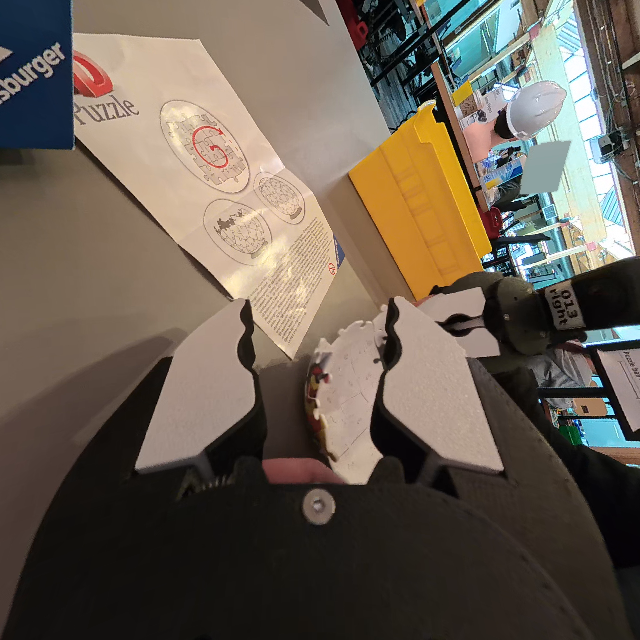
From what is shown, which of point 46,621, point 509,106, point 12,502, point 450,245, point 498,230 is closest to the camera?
point 46,621

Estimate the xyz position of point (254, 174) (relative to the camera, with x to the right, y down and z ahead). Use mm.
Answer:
(-53, -117, 217)

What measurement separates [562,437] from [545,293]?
0.940 ft

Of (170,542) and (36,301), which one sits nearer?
(170,542)

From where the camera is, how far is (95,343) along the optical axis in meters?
0.113

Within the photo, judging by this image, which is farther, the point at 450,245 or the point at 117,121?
the point at 450,245

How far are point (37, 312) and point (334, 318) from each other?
0.623 feet

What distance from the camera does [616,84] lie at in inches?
185.79

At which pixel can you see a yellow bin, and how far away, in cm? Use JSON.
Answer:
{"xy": [422, 201], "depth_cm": 32.9}

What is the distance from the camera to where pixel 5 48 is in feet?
0.261

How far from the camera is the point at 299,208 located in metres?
0.245

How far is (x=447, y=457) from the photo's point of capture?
2.37 inches

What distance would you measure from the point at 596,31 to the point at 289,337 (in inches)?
318.77

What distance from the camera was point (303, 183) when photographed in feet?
0.857

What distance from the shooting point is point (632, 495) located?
1.081 feet

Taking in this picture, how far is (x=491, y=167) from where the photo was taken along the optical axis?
1.567 m

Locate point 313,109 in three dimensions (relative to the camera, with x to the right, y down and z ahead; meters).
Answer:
(-0.008, -0.258, 0.329)

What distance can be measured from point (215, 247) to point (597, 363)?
895 millimetres
